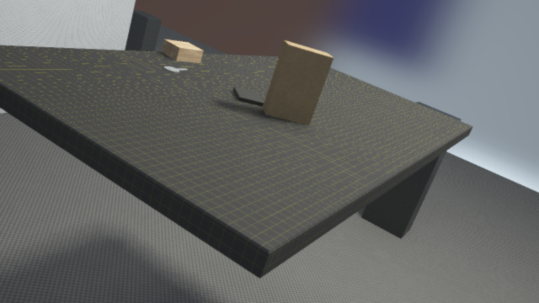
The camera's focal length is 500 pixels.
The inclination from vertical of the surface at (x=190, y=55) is 0 deg.
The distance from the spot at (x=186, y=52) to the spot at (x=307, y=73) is 306 mm.
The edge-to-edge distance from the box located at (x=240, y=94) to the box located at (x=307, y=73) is 11 mm.
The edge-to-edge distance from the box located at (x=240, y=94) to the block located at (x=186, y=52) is 162 mm.
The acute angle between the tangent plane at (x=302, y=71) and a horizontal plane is 90 deg.
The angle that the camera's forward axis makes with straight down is 71 deg.
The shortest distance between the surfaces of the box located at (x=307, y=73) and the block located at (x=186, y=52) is 244 mm.
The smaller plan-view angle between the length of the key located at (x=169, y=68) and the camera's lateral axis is 58 deg.
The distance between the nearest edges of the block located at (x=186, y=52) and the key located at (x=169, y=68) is 61 mm.
